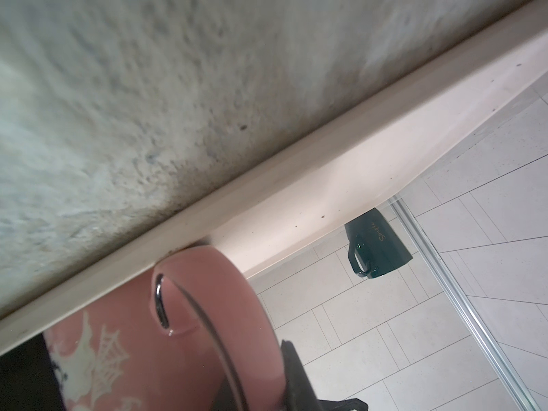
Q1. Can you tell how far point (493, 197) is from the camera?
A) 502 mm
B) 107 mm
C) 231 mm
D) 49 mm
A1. A)

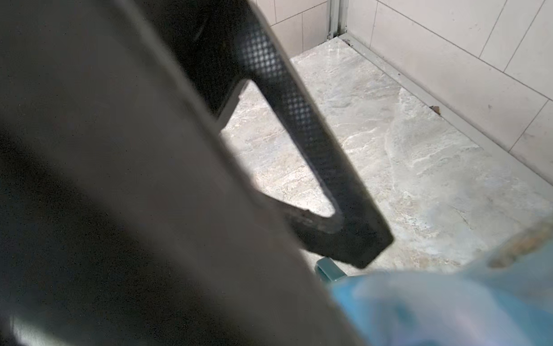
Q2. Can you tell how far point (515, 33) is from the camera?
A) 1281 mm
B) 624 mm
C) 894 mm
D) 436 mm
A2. D)

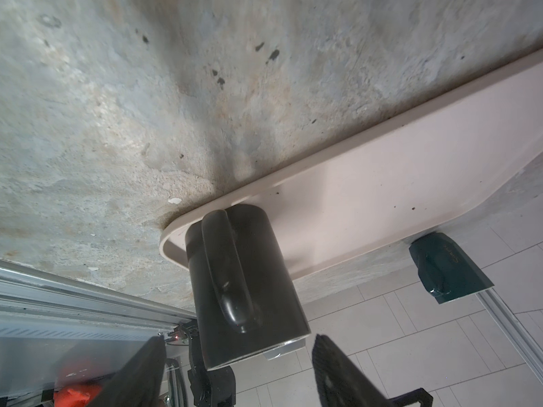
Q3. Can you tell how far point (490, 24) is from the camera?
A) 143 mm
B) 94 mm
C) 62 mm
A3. A)

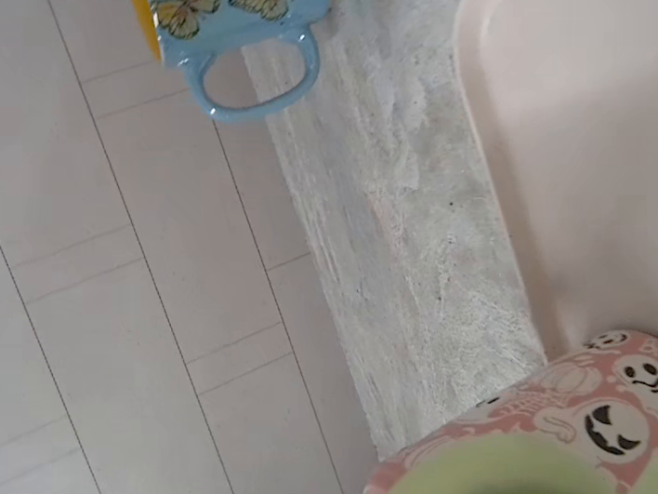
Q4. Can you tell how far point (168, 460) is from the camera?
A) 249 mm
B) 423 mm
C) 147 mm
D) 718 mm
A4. D)

